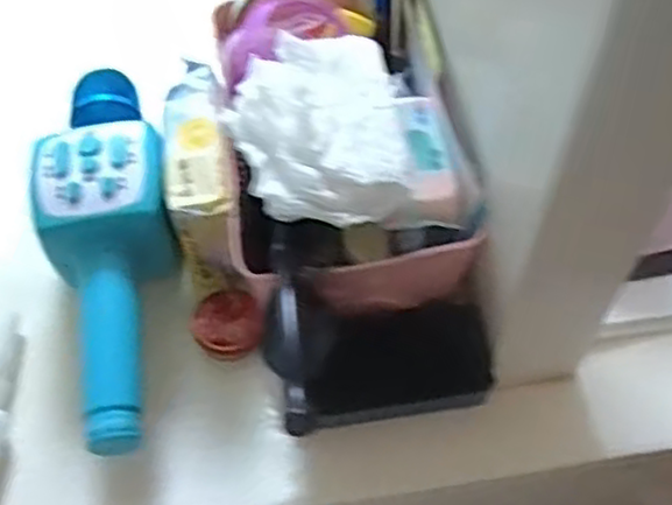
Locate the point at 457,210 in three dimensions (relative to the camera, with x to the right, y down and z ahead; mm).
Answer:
(61, -21, 417)

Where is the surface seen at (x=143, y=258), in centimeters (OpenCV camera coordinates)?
(-10.9, 0.3, 47.1)

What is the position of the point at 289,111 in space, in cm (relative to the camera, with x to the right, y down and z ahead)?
(-2.3, -7.0, 40.4)

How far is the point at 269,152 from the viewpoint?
38.7 cm

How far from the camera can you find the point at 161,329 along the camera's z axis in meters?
0.515

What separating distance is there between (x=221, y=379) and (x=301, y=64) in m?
0.187

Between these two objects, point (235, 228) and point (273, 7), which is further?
point (273, 7)

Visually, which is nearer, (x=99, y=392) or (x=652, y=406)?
(x=99, y=392)

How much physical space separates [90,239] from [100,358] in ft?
0.223

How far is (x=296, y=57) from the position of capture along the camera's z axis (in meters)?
0.425

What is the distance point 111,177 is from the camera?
46.2 cm

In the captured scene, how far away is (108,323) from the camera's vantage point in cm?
44.8

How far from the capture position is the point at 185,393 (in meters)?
0.485

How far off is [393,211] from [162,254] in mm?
152

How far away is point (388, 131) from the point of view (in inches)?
15.99

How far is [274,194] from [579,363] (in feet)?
0.688

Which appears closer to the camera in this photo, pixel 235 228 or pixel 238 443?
pixel 235 228

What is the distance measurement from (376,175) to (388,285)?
0.070 metres

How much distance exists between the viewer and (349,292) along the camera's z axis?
43.8cm

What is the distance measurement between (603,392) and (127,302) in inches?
10.64

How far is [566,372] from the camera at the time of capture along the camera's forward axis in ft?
1.553
